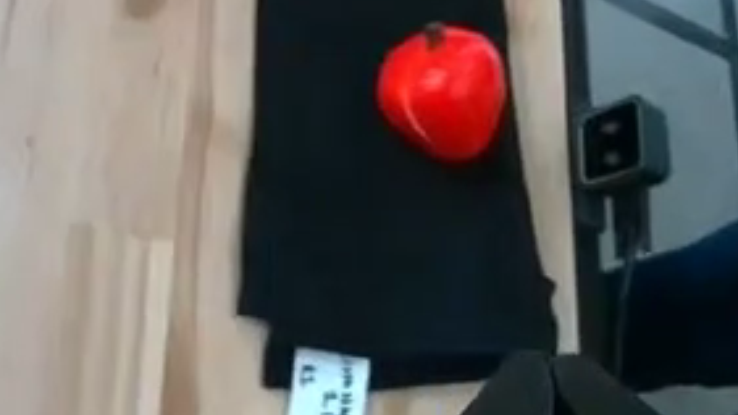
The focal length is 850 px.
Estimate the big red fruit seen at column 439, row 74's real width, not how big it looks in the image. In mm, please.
Best guess: 59 mm.
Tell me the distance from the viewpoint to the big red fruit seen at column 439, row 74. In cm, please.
Close to 39.0 cm.
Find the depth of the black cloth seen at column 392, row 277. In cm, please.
Estimated at 38.8 cm.
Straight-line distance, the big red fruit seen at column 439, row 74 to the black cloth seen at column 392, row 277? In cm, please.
~9.5 cm
